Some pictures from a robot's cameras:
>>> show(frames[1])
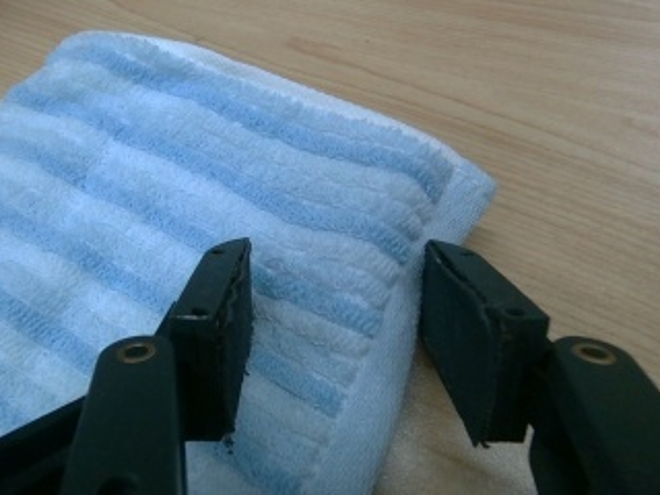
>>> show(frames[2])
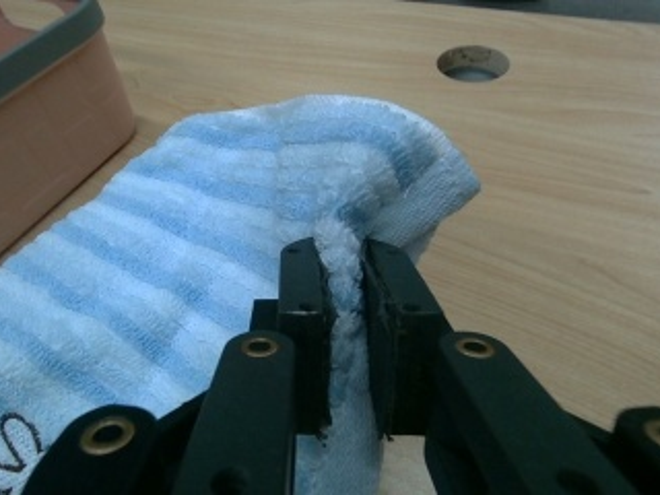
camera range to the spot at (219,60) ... 35.8 cm
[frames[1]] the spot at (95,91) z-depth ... 12.6 cm
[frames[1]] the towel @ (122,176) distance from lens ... 11.7 cm
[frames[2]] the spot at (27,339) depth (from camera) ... 10.6 cm
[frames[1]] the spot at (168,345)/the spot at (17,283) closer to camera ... the spot at (168,345)
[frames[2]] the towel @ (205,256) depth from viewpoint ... 12.9 cm
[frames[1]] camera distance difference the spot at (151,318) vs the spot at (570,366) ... 3.4 cm
